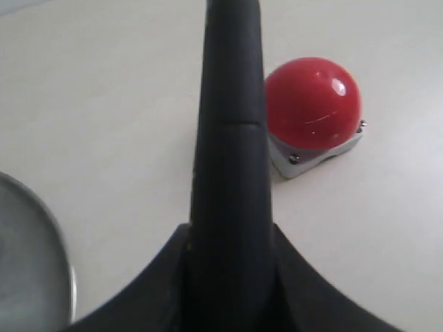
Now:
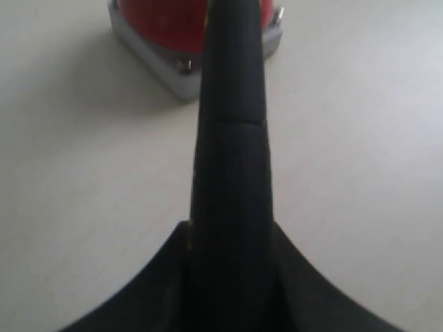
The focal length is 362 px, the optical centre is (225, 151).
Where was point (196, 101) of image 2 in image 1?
[293, 181]
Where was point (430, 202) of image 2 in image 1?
out of view
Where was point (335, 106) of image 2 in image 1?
[391, 197]
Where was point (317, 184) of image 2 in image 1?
[374, 254]
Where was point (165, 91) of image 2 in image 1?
[272, 171]
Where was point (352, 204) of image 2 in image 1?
[398, 272]
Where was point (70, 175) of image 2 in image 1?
hidden
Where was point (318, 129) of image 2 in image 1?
[378, 213]
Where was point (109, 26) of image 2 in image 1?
hidden
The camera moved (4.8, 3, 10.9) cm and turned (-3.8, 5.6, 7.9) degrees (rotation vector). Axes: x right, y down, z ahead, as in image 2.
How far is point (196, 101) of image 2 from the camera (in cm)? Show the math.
Same point in image 1: (293, 181)
Lens distortion: small
Corrected for the turn = (293, 181) rotated by (3.8, -5.6, -7.9) degrees = (259, 150)
Shift in x = 259 - 196 = 63 px
Pixels from centre = 259 - 225 = 34 px
Depth = (focal length * move right - pixels from centre * move ahead) / shift = (362 * 4.8 - 34 * 10.9) / 63 = (1737.6 - 370.6) / 63 = 1367 / 63 = 21.7 cm
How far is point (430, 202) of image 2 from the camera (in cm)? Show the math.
Same point in image 1: out of view, so can't triangulate
Depth by eye ~ 20.3 cm
